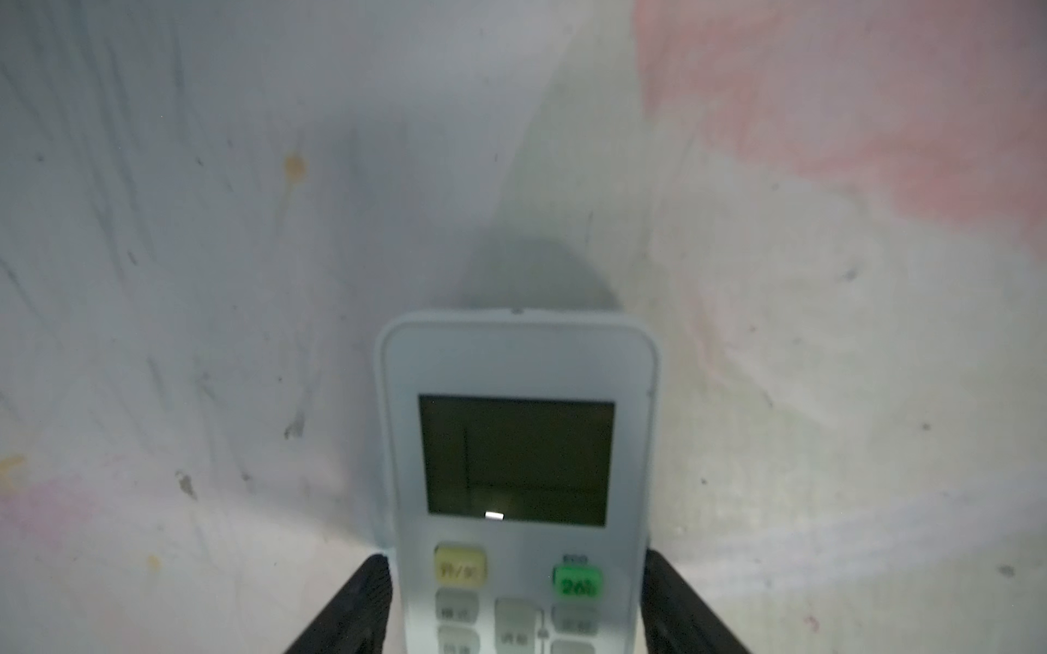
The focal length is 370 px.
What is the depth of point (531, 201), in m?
0.077
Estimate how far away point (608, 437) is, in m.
0.069
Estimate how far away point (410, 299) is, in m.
0.085
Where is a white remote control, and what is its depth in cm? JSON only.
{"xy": [517, 362], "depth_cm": 6.8}
